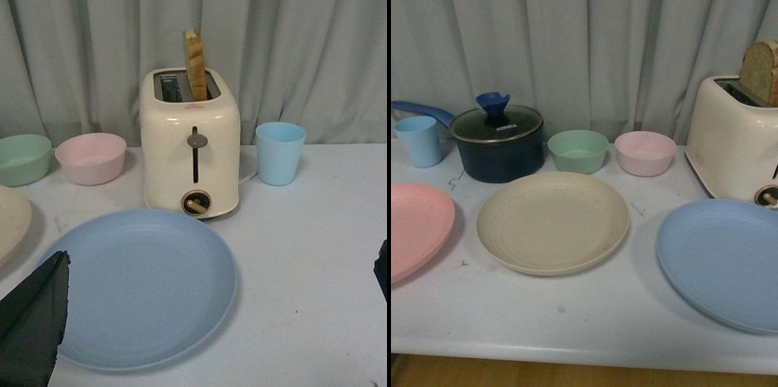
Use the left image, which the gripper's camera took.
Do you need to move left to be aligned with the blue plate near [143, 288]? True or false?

true

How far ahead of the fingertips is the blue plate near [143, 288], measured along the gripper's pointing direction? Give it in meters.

About 0.221 meters along the axis.

